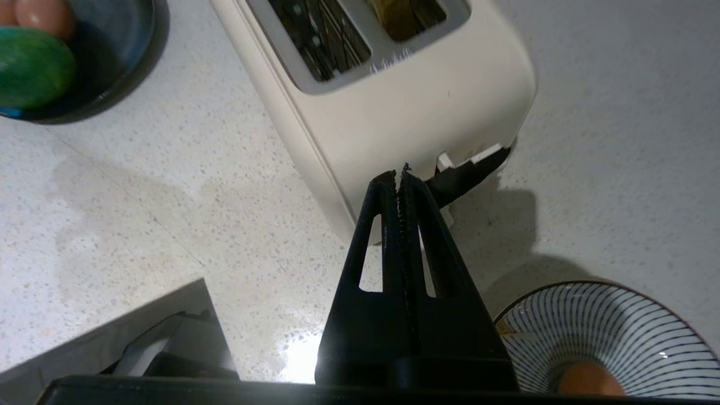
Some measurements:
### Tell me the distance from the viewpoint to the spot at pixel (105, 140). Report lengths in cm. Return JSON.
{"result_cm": 35.1}

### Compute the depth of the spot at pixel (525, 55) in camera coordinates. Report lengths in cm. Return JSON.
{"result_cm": 16.8}

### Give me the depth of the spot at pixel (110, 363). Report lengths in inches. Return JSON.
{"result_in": 12.1}

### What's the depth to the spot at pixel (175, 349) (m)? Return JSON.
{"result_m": 0.304}

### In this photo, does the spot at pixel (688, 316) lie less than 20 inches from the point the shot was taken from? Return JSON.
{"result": true}

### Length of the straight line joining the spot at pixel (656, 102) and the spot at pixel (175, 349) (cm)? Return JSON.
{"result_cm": 49.0}

